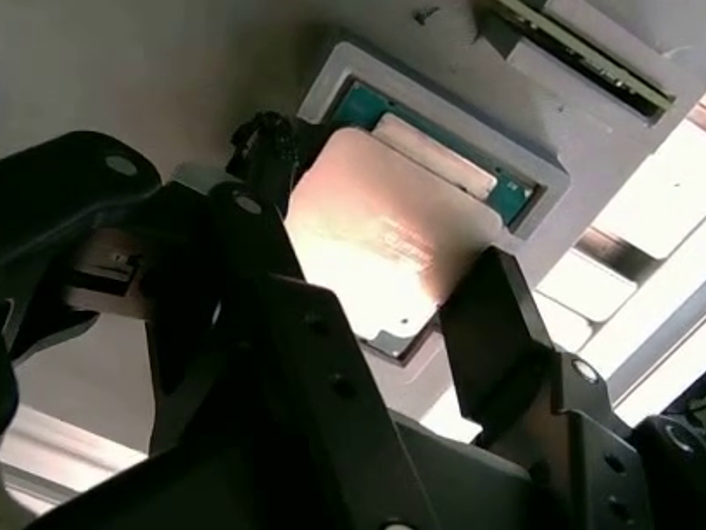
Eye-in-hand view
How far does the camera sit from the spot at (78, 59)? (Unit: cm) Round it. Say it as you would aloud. Fourteen centimetres
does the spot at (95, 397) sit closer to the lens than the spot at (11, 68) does No
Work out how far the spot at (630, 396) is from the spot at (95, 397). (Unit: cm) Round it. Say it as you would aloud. Fifteen centimetres
